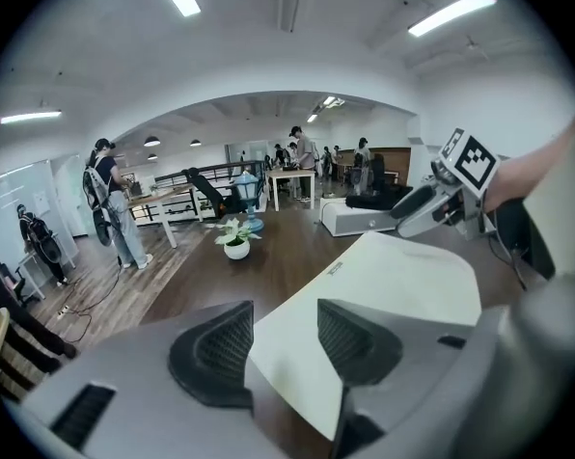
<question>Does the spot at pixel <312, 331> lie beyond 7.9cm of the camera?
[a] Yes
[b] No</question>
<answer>[a]</answer>
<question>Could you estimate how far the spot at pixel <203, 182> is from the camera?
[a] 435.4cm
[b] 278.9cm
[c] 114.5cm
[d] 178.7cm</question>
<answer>[d]</answer>
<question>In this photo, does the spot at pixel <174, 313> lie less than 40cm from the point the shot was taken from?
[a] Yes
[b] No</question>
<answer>[a]</answer>
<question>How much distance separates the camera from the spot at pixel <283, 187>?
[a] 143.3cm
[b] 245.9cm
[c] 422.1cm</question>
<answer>[c]</answer>
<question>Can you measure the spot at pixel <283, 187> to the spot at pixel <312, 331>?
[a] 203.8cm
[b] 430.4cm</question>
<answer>[b]</answer>
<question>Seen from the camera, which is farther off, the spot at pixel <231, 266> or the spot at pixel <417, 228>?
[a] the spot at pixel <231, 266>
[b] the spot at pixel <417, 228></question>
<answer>[a]</answer>
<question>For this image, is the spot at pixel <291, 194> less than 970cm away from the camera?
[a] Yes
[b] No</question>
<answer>[a]</answer>
